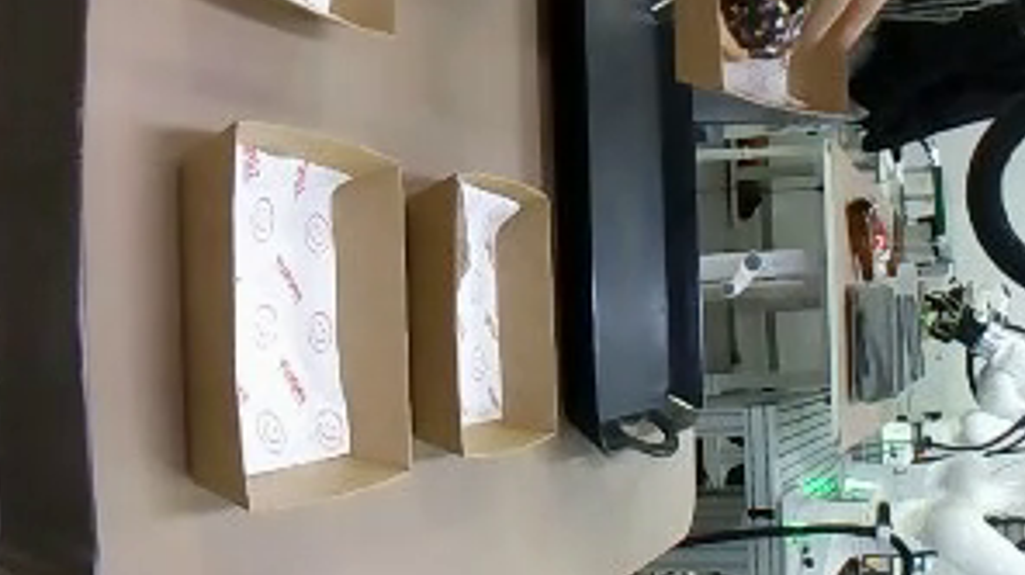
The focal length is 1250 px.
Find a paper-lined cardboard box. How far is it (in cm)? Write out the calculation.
Position in the image: (351, 327)
Edges: (289, 128), (301, 502)
Size in the image = √((301 − 289)² + (502 − 128)²) = 374 px
Real size ≈ 15.7 cm
Depth = focal length × real size / size in the image = 1250 × 15.7 / 374 = 52.5 cm
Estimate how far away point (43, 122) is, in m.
0.341
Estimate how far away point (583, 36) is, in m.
0.808
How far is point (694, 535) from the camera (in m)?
2.480
